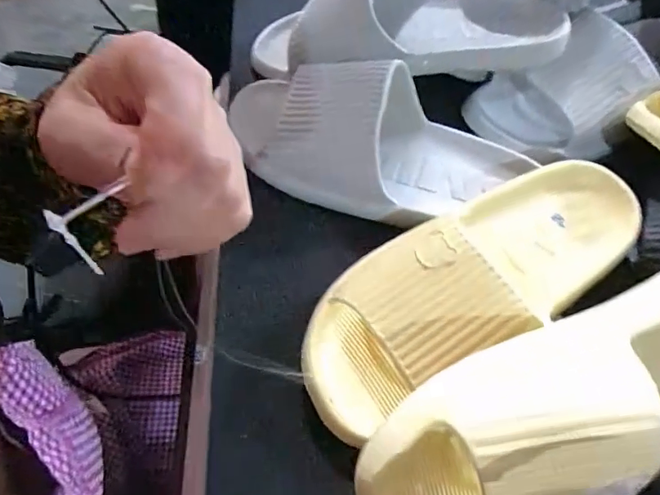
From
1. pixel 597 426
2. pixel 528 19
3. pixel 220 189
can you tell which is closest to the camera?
pixel 220 189

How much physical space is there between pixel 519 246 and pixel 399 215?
0.087 metres

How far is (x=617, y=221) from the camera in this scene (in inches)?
13.21

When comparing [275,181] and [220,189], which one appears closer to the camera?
[220,189]

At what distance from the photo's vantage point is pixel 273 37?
1.531ft

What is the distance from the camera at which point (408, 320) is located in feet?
0.907

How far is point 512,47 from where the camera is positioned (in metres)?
0.396

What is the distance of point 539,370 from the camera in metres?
0.221

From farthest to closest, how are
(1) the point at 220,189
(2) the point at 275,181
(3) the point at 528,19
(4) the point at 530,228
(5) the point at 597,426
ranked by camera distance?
(3) the point at 528,19
(2) the point at 275,181
(4) the point at 530,228
(5) the point at 597,426
(1) the point at 220,189

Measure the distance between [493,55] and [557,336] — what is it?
265mm

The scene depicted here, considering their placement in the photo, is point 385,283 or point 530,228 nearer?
point 385,283

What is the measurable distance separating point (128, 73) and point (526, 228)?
0.881ft

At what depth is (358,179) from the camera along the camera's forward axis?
0.346 m

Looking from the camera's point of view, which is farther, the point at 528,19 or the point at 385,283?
the point at 528,19

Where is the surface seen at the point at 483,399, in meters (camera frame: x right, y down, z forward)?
(0.067, 0.067, 0.212)

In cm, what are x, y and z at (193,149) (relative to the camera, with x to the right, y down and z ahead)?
(-4.3, -3.1, 15.2)

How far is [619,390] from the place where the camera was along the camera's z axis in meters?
0.209

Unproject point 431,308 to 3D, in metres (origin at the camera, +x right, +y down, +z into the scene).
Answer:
(0.057, 0.034, 0.273)

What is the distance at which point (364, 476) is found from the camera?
211mm

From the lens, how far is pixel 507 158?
1.276ft

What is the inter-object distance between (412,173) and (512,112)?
12.8 centimetres

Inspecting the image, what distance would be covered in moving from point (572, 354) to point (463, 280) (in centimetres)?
6.7

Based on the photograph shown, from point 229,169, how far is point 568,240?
25.8cm
